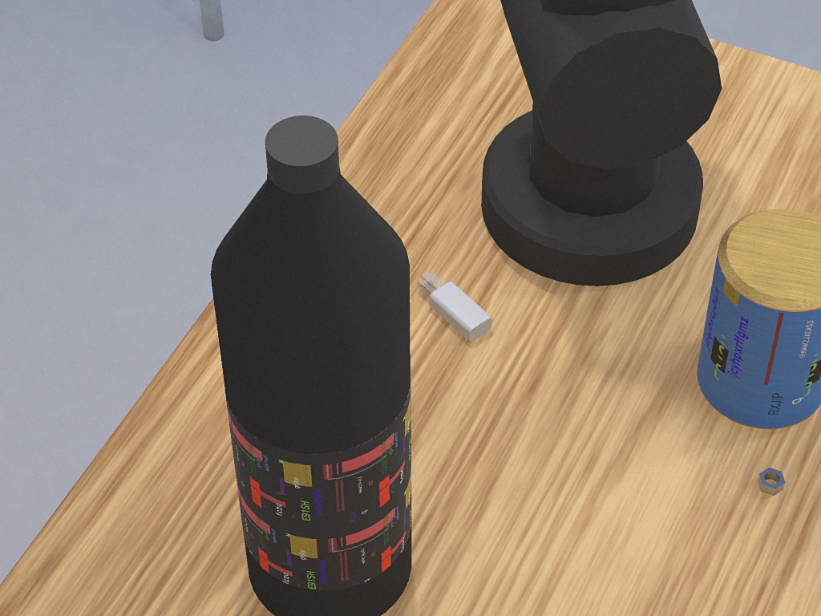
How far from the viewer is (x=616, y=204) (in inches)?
43.79

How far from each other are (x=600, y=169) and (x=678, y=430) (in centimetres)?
15.9

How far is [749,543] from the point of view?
39.54 inches

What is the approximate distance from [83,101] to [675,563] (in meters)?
1.611

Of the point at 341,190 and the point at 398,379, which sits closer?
the point at 341,190

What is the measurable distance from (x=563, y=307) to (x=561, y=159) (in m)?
0.090

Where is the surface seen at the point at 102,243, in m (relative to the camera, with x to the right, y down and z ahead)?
(-0.377, -0.079, 2.279)

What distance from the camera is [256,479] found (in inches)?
34.92

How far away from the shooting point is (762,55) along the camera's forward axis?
126.4cm

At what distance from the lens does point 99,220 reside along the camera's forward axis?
2.304 metres

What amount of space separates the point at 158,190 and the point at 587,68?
1.399m

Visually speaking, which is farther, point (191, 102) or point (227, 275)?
point (191, 102)

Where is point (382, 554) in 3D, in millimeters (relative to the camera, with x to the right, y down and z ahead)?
(-14, 124, 935)

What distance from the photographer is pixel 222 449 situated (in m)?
1.048

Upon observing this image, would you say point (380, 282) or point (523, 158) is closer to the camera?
point (380, 282)

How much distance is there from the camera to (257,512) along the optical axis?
91.0cm

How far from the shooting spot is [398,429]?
0.876m
